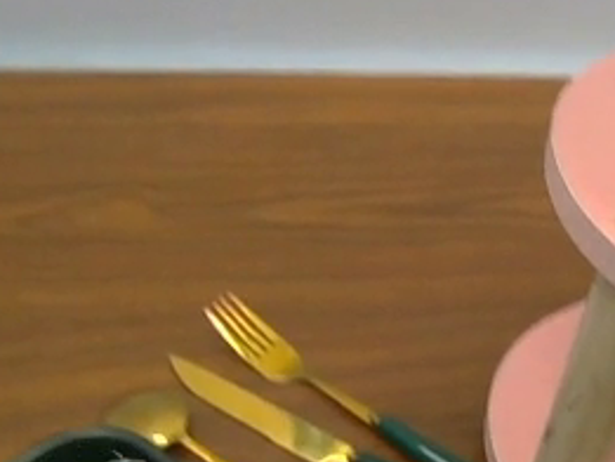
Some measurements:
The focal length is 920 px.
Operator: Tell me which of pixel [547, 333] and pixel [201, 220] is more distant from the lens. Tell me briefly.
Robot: I'd go with pixel [201, 220].
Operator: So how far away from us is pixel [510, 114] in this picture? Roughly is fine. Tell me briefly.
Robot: Its depth is about 26 inches.
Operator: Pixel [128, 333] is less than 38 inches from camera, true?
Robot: yes
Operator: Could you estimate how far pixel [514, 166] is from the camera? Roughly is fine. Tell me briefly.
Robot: About 25 inches from the camera.
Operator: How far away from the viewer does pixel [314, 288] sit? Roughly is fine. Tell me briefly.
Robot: About 21 inches.
